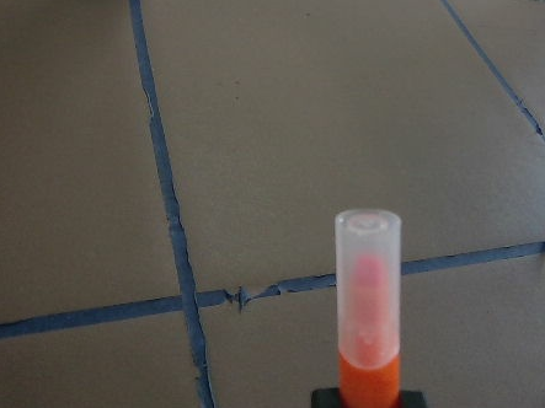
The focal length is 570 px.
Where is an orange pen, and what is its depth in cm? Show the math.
Location: (367, 232)
Edges: (337, 310), (399, 310)
Span in pixels = 399 - 337 = 62 px
Actual span ≈ 1.6 cm
Distance from the camera = focal length * actual span / span in pixels = 570 * 1.6 / 62 = 14.7 cm
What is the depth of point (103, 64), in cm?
48.9
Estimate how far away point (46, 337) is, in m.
0.319
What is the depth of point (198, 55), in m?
0.535
